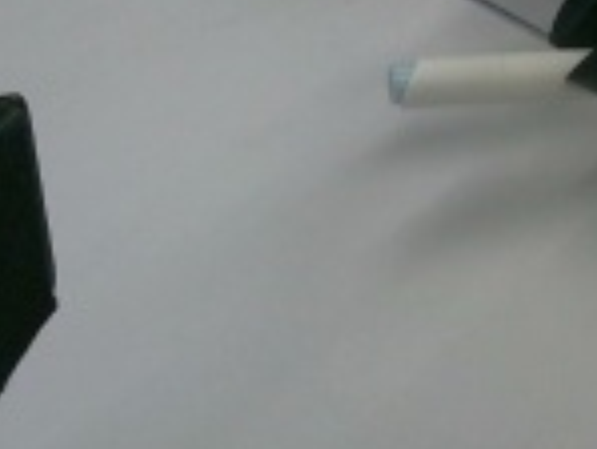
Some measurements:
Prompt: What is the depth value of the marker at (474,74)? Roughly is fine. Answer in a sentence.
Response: Along the camera's viewing axis, the marker at (474,74) is 22 centimeters out.

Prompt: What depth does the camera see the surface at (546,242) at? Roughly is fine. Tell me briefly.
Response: The depth at the surface at (546,242) is 22 centimeters.

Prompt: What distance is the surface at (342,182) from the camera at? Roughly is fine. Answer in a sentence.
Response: From the viewpoint of this photo, the surface at (342,182) is 24 centimeters away.

